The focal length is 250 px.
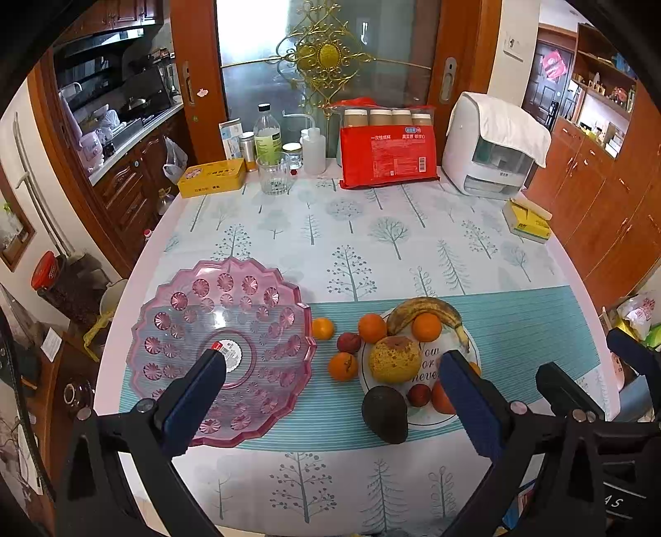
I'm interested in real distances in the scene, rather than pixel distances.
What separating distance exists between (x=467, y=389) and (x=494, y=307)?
0.424 meters

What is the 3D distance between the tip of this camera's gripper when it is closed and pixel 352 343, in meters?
0.228

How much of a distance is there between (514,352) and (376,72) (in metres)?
0.769

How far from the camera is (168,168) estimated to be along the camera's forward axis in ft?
4.551

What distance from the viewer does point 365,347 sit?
370mm

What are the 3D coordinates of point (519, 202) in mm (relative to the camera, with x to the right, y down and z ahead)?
(514, -210, 520)

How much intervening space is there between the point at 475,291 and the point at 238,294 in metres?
0.429

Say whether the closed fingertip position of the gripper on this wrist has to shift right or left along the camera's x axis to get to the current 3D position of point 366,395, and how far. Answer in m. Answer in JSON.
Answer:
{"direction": "right", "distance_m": 0.047}

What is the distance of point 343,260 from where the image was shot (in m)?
0.471

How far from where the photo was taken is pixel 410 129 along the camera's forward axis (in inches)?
21.33

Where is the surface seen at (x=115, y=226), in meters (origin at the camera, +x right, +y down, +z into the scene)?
(-1.182, -0.298, 1.016)

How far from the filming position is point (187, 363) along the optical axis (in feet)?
1.094

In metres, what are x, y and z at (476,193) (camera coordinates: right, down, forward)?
(0.432, -0.256, 0.626)

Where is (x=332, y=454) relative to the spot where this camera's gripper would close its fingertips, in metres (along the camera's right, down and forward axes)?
(0.005, 0.191, 0.144)

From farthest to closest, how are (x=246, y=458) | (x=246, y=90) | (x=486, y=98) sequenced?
1. (x=246, y=90)
2. (x=486, y=98)
3. (x=246, y=458)

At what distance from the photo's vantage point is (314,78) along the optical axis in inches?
21.43

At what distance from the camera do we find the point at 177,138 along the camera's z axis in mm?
1527

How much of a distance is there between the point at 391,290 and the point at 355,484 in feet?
1.038

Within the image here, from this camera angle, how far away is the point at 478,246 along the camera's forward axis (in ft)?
1.667

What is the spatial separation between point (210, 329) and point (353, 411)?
9.94 inches

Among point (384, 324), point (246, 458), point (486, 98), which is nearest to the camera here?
point (246, 458)

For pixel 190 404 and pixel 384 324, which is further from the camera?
pixel 384 324

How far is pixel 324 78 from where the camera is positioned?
0.544 m

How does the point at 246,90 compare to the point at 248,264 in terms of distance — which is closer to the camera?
the point at 248,264

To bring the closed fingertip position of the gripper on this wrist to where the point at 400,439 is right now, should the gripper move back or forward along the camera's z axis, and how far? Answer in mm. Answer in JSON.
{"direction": "forward", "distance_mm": 134}

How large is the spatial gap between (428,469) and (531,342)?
1.009 feet

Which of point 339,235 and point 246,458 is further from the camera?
point 339,235
